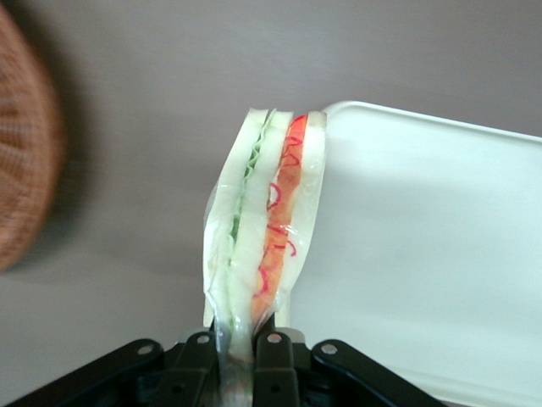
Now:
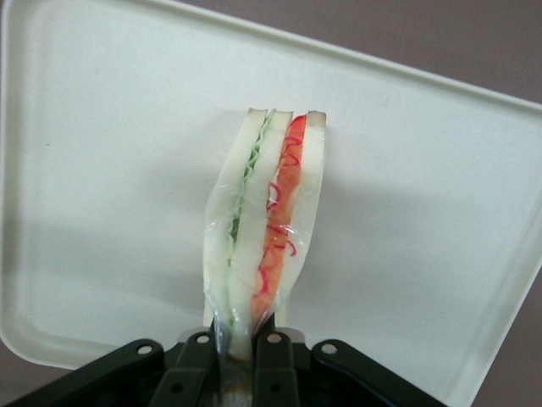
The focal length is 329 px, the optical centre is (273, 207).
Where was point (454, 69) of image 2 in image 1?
out of view
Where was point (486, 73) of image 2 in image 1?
out of view
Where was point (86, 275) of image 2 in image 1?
[330, 303]
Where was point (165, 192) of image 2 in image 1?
[399, 243]
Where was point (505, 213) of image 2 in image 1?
out of view
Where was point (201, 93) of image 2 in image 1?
[437, 173]
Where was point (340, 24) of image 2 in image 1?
out of view
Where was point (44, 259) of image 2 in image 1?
[301, 292]
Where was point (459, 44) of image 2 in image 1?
out of view
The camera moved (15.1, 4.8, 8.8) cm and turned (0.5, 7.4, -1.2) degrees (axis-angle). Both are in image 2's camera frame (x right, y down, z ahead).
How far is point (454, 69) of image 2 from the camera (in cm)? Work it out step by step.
In image 1: out of view, so can't triangulate
Depth by eye ~ 21.3 cm
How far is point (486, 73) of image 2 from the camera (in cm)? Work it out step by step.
In image 1: out of view, so can't triangulate
Depth by eye ~ 21.4 cm
